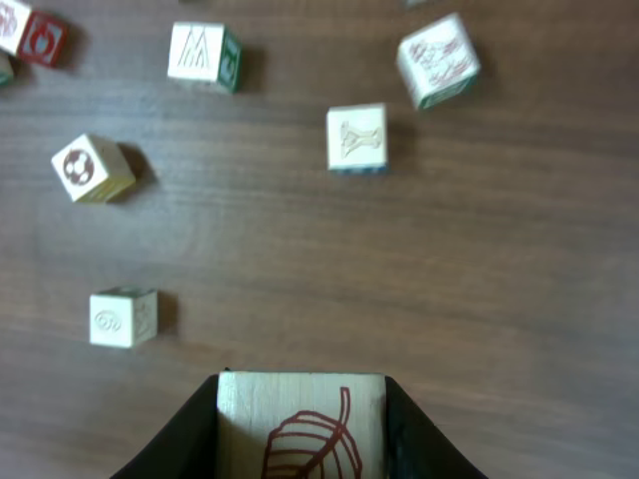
Point to the table.

[546, 331]

